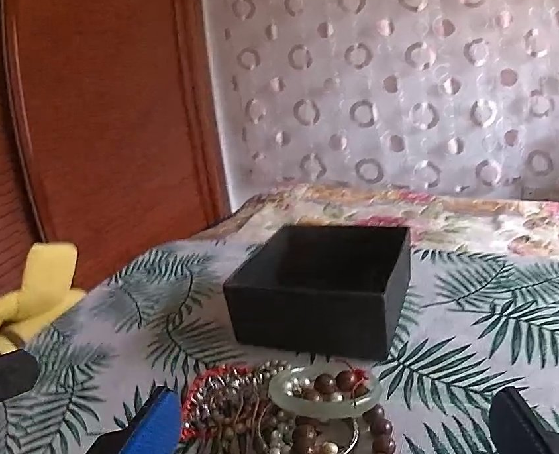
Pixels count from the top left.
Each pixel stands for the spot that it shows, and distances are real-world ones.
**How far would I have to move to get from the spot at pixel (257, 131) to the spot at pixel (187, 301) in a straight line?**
2.09 metres

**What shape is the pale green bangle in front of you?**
A round ring.

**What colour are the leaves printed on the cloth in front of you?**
The printed leaves are dark green.

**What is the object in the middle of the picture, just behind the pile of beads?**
It is an open, empty box.

